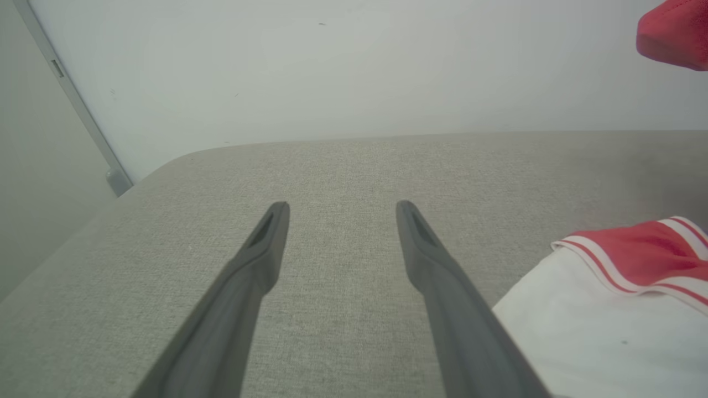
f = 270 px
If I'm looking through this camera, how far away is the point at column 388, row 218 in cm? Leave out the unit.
26.1
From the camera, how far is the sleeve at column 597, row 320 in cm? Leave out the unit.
16.7
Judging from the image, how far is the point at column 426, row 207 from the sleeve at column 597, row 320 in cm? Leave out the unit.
15.0
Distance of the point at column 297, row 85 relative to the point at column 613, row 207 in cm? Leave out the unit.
54.7
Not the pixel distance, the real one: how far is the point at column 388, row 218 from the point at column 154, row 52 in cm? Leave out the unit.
63.3
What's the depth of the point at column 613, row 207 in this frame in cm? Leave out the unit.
24.6
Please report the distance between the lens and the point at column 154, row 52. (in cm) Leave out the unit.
56.0
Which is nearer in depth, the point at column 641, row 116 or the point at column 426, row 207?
point at column 426, row 207
